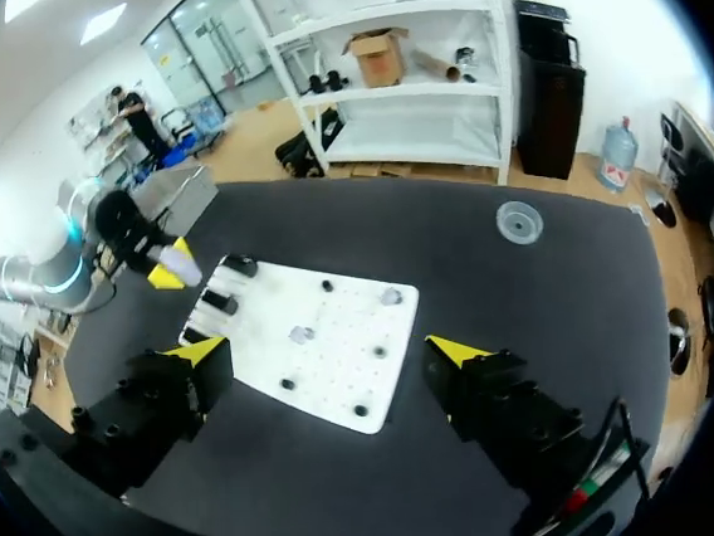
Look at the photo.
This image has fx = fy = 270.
(1) How far into the scene is pixel (283, 135), counting from the camera? Reply in plain English.
Solution: Its depth is about 7.6 feet.
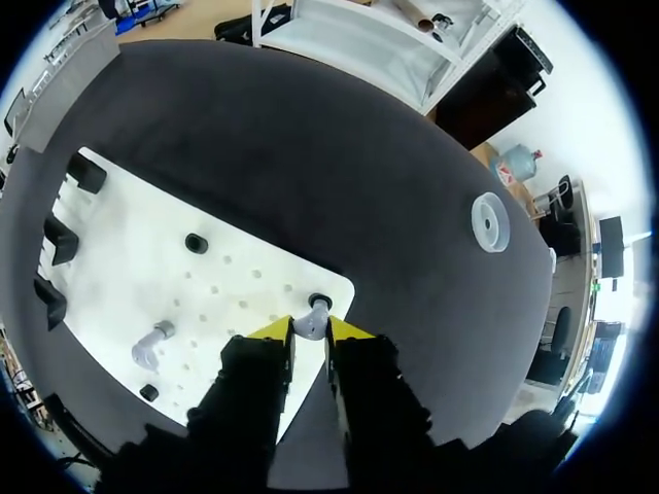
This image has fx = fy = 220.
(2) How far into the scene is pixel (205, 243), counting from the camera? Reply in plain English.
Solution: Its depth is about 0.4 feet.
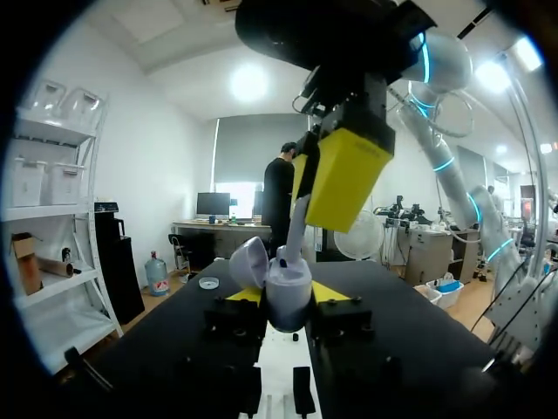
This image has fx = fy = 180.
(3) How far into the scene is pixel (238, 106), counting from the camera? Reply in plain English.
Solution: Its depth is about 8.1 feet.
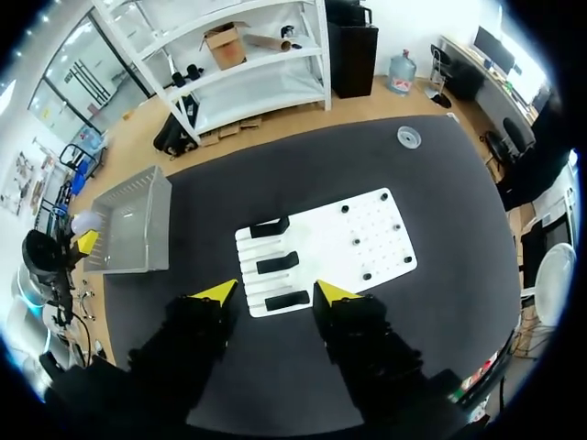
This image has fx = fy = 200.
(4) How far into the scene is pixel (409, 317), counting from the camera? Reply in plain English.
Solution: Its depth is about 0.8 feet.
